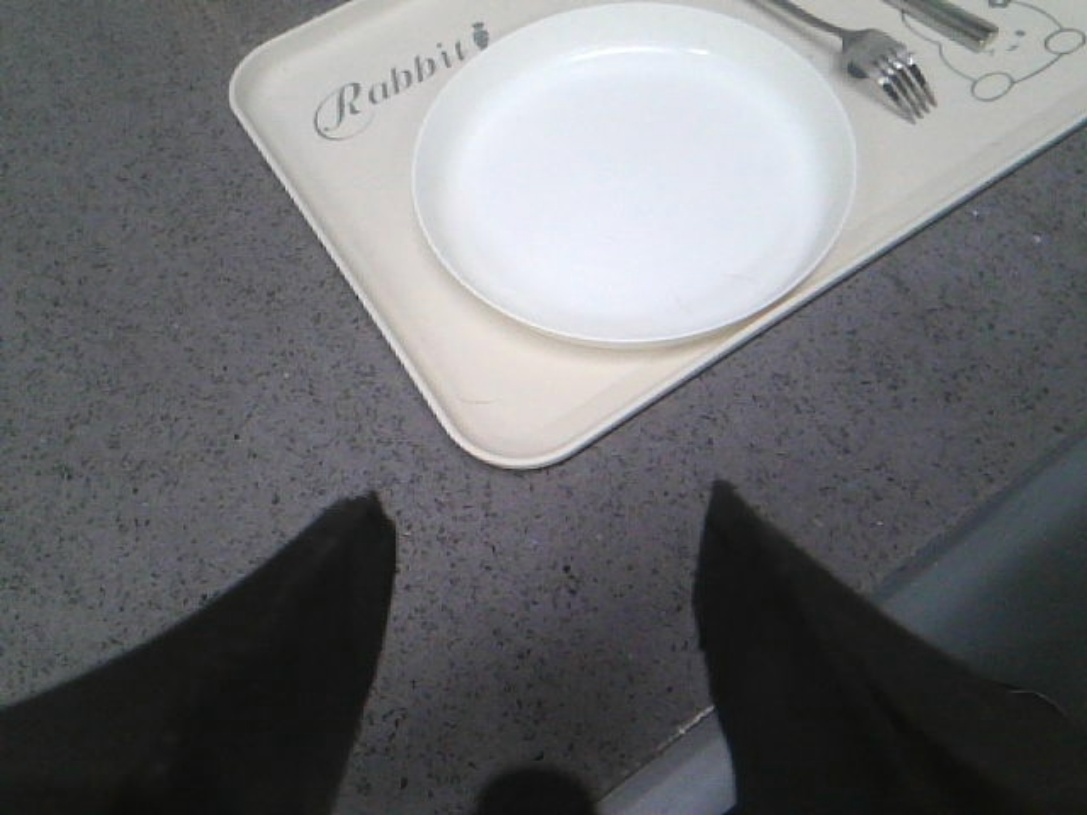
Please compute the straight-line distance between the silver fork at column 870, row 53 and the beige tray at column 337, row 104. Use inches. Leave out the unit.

9.7

